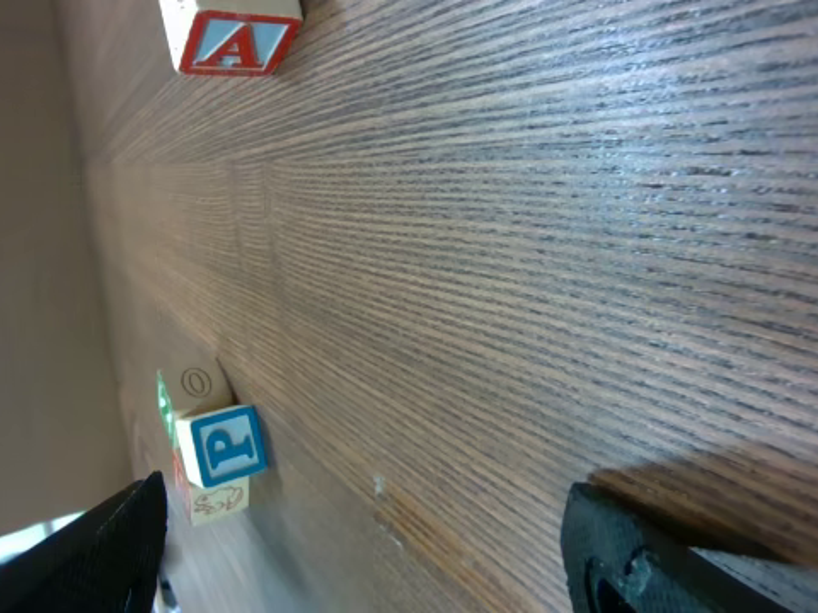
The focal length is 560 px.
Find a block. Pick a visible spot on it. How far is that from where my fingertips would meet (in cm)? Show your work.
Where the fingertips would meet: pixel (366, 508), depth: about 9.5 cm
Block: pixel (230, 34), depth: about 14.6 cm
Forward = object depth - fingertip depth = 14.6 - 9.5 = 5.1 cm
Right of the fingertips: about -3.6 cm
Down from the fingertips: about -10.7 cm
Distance = sqrt(forward^2 + right^2 + down^2) = sqrt(5.1^2 + (-3.6)^2 + (-10.7)^2) = 12.4 cm
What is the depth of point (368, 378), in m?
0.151
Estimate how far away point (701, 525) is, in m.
0.077
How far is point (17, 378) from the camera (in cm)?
68.8
